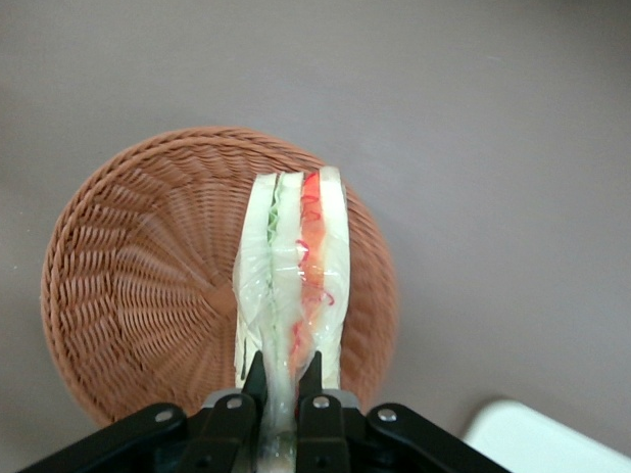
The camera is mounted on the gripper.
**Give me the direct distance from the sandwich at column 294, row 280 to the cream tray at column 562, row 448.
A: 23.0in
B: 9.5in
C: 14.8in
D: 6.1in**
C: 14.8in

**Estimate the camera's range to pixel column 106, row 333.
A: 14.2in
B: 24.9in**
A: 14.2in

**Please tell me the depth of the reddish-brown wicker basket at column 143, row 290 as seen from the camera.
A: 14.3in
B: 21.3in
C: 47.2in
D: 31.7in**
A: 14.3in

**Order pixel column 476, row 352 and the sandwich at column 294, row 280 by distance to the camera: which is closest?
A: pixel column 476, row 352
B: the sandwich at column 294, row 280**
B: the sandwich at column 294, row 280

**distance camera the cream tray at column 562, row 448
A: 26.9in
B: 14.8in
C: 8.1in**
B: 14.8in

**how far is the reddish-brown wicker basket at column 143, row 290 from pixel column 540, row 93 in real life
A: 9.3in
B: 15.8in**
B: 15.8in

